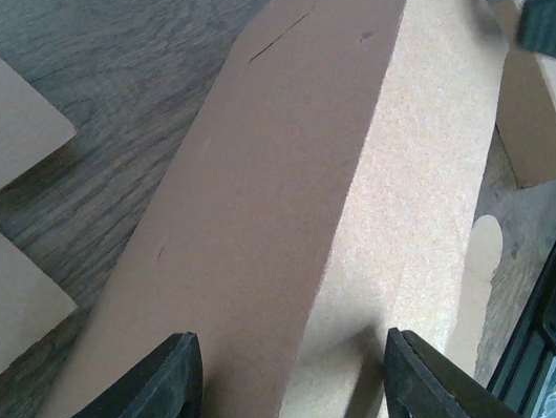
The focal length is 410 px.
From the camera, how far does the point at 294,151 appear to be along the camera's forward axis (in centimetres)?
11.9

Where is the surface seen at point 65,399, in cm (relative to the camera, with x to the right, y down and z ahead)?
(-9.3, 8.4, 18.2)

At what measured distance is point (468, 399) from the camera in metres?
0.060

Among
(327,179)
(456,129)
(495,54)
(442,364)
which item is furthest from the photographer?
(495,54)

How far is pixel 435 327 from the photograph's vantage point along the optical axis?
0.106 meters

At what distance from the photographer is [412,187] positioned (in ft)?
0.345

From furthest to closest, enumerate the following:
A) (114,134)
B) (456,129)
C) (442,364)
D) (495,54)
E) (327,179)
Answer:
(114,134)
(495,54)
(456,129)
(327,179)
(442,364)

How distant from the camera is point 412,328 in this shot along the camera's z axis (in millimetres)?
100

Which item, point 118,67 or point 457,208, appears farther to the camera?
point 118,67

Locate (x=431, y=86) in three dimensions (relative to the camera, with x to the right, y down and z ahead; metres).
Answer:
(0.044, -0.035, 0.115)

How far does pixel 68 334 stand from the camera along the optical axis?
219mm

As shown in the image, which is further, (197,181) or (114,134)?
(114,134)

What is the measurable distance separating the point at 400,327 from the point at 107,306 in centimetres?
15.8

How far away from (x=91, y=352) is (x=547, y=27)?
21.5cm

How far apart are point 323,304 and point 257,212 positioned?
0.042m

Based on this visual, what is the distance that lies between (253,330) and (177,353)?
1.8cm

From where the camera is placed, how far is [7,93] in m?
0.217

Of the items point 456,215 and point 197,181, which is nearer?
point 456,215

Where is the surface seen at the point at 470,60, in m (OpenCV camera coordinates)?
(0.063, -0.048, 0.131)

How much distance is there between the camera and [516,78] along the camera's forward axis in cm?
39.1

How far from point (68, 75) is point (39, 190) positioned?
2.74 inches

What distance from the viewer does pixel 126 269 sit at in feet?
0.688
